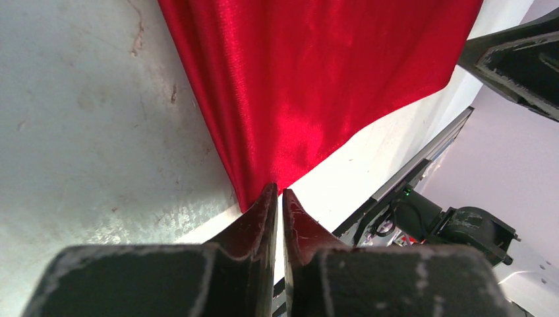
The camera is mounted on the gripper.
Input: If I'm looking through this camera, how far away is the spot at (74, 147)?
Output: around 2.8 in
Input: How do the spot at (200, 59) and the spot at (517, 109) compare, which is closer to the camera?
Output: the spot at (200, 59)
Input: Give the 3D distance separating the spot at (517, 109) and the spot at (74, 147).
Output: around 27.6 in
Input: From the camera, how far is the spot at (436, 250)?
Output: around 1.3 in
